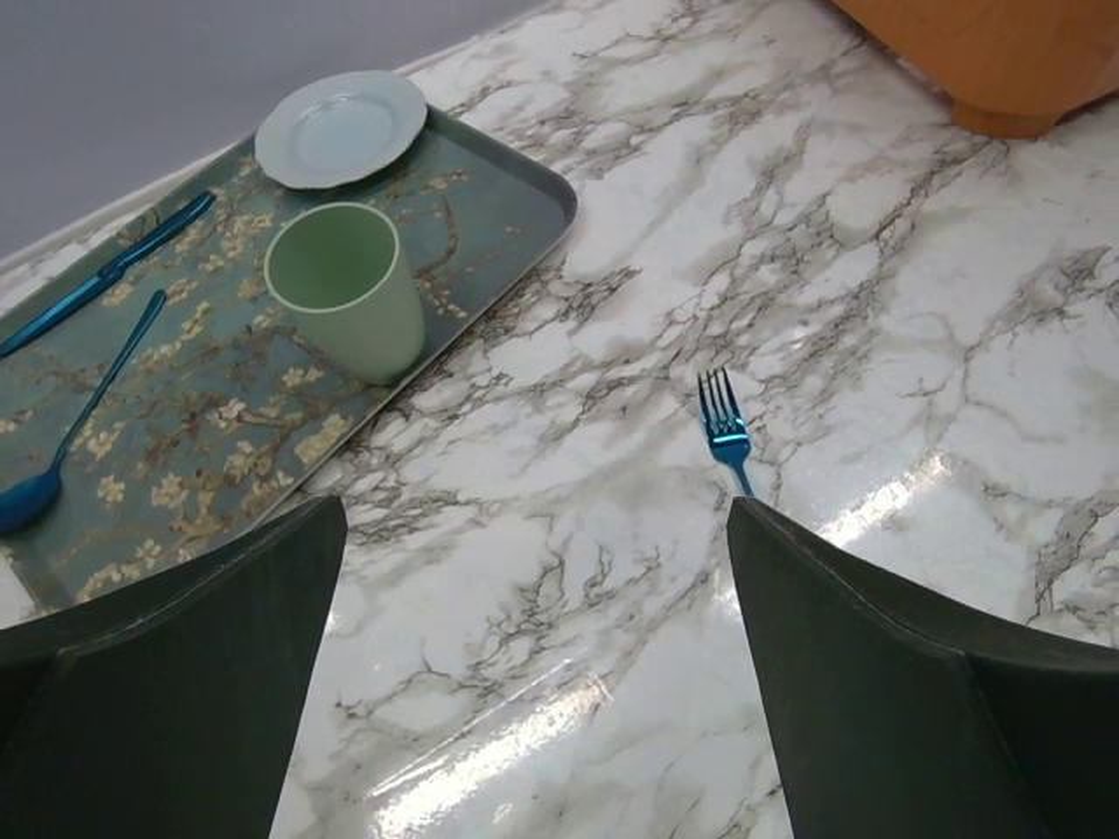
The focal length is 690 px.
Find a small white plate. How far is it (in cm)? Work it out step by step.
Pixel: (343, 126)
Edge pixels: (256, 152), (425, 106)
Apparent size = √((425 - 256)² + (152 - 106)²) = 175 px
Physical size ≈ 14.8 cm
Distance from the camera = focal length × physical size / apparent size = 690 × 14.8 / 175 = 58.4 cm
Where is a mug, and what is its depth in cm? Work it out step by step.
Pixel: (336, 266)
Edge pixels: (301, 216), (410, 366)
Apparent size = √((410 - 301)² + (366 - 216)²) = 185 px
Physical size ≈ 11.0 cm
Distance from the camera = focal length × physical size / apparent size = 690 × 11.0 / 185 = 41.0 cm
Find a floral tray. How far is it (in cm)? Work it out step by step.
Pixel: (228, 409)
Edge pixels: (65, 467), (502, 146)
Apparent size = √((502 - 65)² + (467 - 146)²) = 542 px
Physical size ≈ 39.8 cm
Distance from the camera = focal length × physical size / apparent size = 690 × 39.8 / 542 = 50.7 cm
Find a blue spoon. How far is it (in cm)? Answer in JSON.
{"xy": [28, 499], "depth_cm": 44.2}
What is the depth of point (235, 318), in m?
0.511
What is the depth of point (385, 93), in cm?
59.5
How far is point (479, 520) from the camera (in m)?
0.416
